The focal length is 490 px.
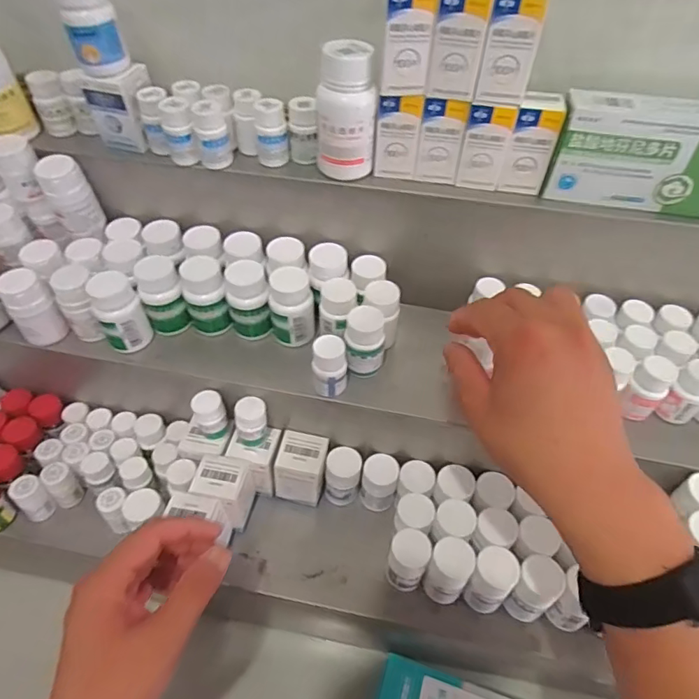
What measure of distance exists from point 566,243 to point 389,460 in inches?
9.86

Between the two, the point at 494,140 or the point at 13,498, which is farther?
the point at 13,498

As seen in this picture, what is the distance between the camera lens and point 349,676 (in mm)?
486

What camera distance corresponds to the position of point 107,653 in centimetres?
27.5

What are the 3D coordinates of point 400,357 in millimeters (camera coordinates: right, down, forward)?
(50, 8, 484)

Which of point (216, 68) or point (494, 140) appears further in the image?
point (216, 68)

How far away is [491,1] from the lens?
305 mm

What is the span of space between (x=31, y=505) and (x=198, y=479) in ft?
0.52

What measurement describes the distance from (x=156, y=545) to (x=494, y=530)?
0.26 m

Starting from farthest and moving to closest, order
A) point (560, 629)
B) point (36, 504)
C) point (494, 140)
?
point (36, 504) > point (560, 629) > point (494, 140)

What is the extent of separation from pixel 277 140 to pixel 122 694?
38.4cm

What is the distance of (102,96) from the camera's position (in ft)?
1.28

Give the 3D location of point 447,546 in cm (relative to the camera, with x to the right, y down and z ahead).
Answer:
(7.9, 15.9, 39.7)

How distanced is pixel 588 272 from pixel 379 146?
218mm

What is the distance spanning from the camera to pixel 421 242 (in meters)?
0.45

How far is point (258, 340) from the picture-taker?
45.6 centimetres

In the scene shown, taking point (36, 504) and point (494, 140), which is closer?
point (494, 140)

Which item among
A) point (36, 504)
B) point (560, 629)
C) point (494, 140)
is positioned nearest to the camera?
point (494, 140)

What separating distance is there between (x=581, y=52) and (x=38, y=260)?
46.8 cm

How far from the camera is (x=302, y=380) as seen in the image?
0.45m

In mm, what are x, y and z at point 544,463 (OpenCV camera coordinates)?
(102, 60, 258)

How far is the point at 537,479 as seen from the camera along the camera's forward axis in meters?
0.26

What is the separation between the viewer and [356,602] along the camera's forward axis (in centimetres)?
41.9
